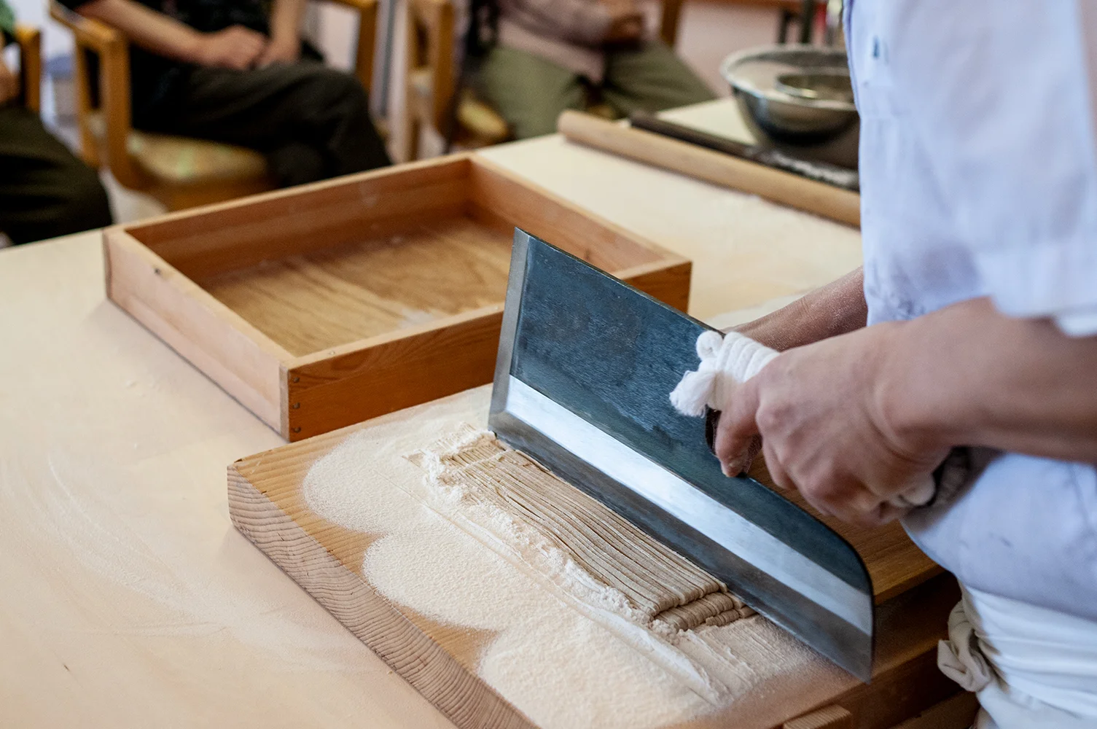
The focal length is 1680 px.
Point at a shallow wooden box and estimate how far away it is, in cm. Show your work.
Location: (358, 286)
Opposite edges: (130, 313), (686, 260)
Apparent span = √((686 - 130)² + (313 - 260)²) = 559 px
Real span ≈ 48.0 cm
Depth = focal length × real span / apparent span = 1680 × 48.0 / 559 = 144.3 cm
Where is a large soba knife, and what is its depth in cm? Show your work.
Location: (657, 451)
Opposite edges: (509, 283), (871, 672)
Apparent span = √((871 - 509)² + (672 - 283)²) = 531 px
Real span ≈ 35.6 cm
Depth = focal length × real span / apparent span = 1680 × 35.6 / 531 = 112.6 cm
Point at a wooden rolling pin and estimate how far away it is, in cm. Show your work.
Location: (712, 166)
Opposite edges: (556, 122), (859, 210)
Apparent span = √((859 - 556)² + (210 - 122)²) = 316 px
Real span ≈ 31.9 cm
Depth = focal length × real span / apparent span = 1680 × 31.9 / 316 = 169.6 cm
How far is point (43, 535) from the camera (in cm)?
116.8
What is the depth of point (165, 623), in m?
1.110
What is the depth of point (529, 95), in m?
2.336
